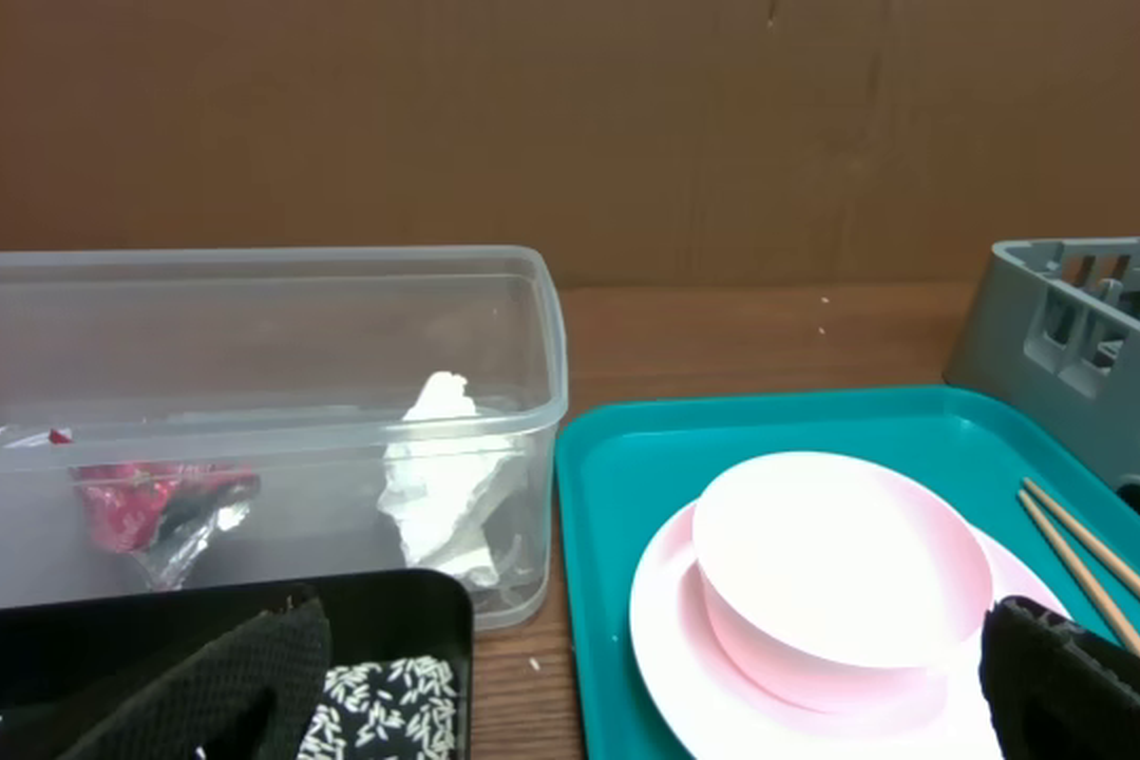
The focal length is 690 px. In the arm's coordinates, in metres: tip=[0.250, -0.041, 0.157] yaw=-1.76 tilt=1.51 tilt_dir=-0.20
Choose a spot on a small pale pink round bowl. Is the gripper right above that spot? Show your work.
Small pale pink round bowl: pixel (841, 558)
Going straight down, the gripper lands: below the image
Error right in the image ≈ 0.098 m
Error up in the image ≈ 0.173 m
Image right, in the arm's axes = (cos(yaw), sin(yaw)) = (cos(-1.76), sin(-1.76)) = (-0.188, -0.982)
Image up, in the arm's axes = (-sin(yaw), cos(yaw)) = (0.982, -0.188)
Move = error right × image right + error up × image up = 0.098 × (-0.188, -0.982) + 0.173 × (0.982, -0.188) = (0.151, -0.129) m
New position = tip + move = (0.250, -0.041) + (0.151, -0.129) = (0.401, -0.170) m
Distance to move = √(0.151² + (-0.129)²) = 0.199 m
Lined up (within 0.02 m)? 0.199 ≥ 0.02, so no
